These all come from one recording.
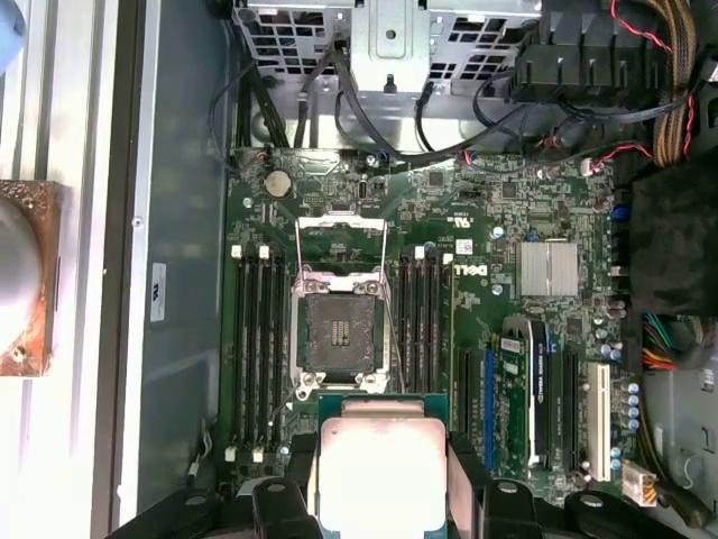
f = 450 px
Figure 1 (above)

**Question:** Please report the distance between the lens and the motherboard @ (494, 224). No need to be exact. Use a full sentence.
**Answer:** The distance between the lens and the motherboard @ (494, 224) is 347 mm.

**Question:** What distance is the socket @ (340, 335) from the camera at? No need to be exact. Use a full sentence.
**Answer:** The depth of the socket @ (340, 335) is 339 mm.

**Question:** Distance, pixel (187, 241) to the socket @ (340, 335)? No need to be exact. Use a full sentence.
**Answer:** The segment joining pixel (187, 241) and the socket @ (340, 335) has a length of 131 mm.

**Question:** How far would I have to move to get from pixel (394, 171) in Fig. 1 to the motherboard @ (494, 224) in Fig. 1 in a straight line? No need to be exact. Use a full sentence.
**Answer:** Pixel (394, 171) in Fig. 1 and the motherboard @ (494, 224) in Fig. 1 are 88 mm apart.

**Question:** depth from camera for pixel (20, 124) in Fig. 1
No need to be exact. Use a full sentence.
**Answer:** Along the camera's viewing axis, pixel (20, 124) in Fig. 1 is 368 mm out.

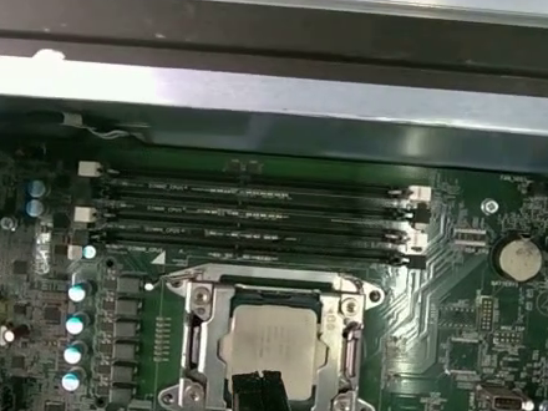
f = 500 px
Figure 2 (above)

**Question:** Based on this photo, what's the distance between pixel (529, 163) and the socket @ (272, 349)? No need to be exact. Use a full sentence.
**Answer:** The segment joining pixel (529, 163) and the socket @ (272, 349) has a length of 135 mm.

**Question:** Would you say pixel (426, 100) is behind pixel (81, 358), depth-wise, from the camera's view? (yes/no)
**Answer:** no

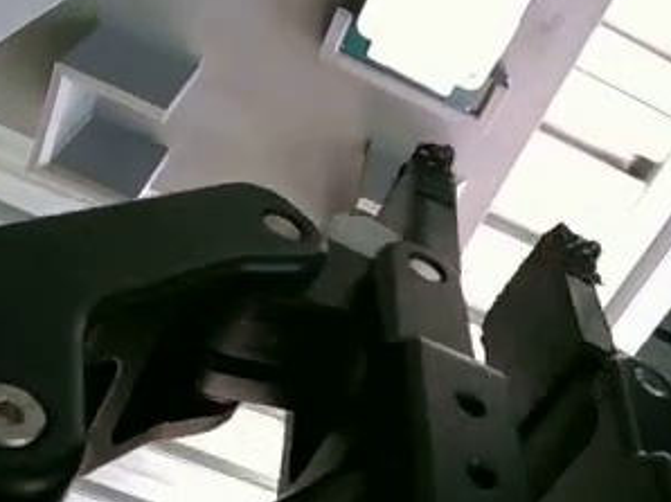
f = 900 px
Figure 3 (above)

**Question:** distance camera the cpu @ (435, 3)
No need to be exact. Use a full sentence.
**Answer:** The distance from the camera to the cpu @ (435, 3) comes out to 263 mm.

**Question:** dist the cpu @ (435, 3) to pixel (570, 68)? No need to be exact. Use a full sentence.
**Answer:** The straight-line distance between the cpu @ (435, 3) and pixel (570, 68) is 52 mm.

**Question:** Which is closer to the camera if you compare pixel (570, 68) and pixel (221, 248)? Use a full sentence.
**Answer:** Of pixel (570, 68) and pixel (221, 248), the shallower in depth is pixel (221, 248).

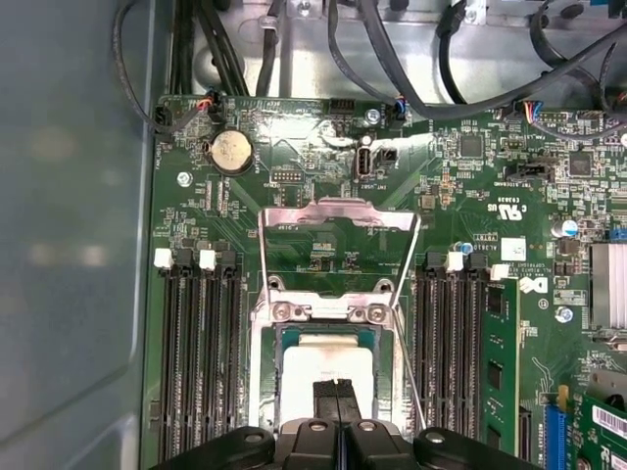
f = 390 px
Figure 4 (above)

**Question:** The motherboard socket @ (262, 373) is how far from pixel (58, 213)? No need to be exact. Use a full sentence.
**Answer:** Between pixel (58, 213) and the motherboard socket @ (262, 373), the distance is 114 mm.

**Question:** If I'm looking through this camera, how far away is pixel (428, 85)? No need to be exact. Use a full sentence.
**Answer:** The distance from the camera to pixel (428, 85) is 215 mm.

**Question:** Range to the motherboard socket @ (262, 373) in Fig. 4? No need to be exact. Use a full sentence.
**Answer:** The distance between the lens and the motherboard socket @ (262, 373) in Fig. 4 is 190 mm.

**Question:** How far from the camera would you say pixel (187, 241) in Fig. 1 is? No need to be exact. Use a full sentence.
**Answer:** Measured from the camera, pixel (187, 241) in Fig. 1 is 271 mm away.

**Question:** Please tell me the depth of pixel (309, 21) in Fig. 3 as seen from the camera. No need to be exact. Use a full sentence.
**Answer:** Pixel (309, 21) in Fig. 3 is at a depth of 285 mm.

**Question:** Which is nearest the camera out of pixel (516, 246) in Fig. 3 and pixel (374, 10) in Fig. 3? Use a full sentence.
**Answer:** In the comparison between pixel (516, 246) in Fig. 3 and pixel (374, 10) in Fig. 3, the closer to the camera is pixel (374, 10) in Fig. 3.

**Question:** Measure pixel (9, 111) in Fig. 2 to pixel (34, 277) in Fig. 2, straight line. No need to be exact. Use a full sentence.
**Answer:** Pixel (34, 277) in Fig. 2 lies at a distance from pixel (9, 111) in Fig. 2 of about 92 mm.

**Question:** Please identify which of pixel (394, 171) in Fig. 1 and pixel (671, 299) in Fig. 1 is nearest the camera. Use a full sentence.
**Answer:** In the comparison between pixel (394, 171) in Fig. 1 and pixel (671, 299) in Fig. 1, the closer to the camera is pixel (671, 299) in Fig. 1.

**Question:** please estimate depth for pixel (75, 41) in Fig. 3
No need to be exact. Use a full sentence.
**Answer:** Measured from the camera, pixel (75, 41) in Fig. 3 is 299 mm away.

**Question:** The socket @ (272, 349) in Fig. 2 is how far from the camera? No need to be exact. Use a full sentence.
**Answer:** Relative to the camera, the socket @ (272, 349) in Fig. 2 sits at a depth of 227 mm.

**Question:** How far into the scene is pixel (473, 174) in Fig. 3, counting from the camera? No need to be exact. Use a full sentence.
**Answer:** The range from the camera to pixel (473, 174) in Fig. 3 is 304 mm.

